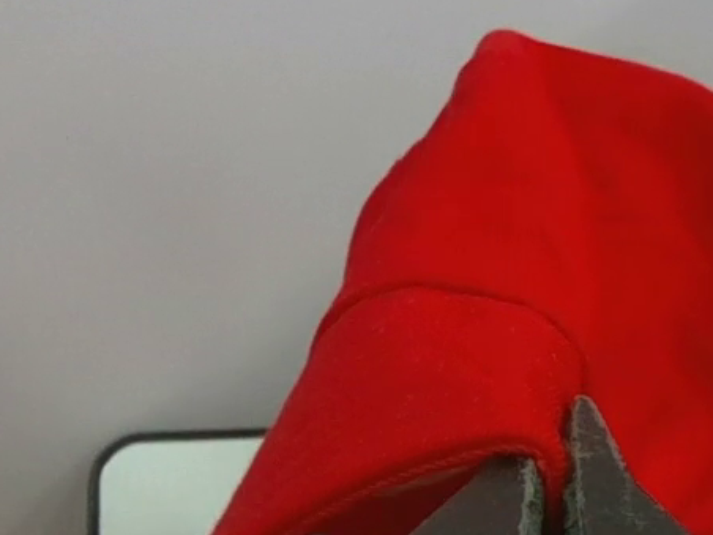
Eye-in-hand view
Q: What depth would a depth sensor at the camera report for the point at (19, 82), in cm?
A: 42.9 centimeters
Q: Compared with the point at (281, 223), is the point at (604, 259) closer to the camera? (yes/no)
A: yes
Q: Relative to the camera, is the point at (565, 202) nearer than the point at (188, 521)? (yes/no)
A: yes
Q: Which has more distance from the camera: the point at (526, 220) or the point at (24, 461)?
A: the point at (24, 461)
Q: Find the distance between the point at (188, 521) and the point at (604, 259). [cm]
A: 39.6 centimeters
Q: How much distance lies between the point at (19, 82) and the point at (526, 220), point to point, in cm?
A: 30.2 centimeters
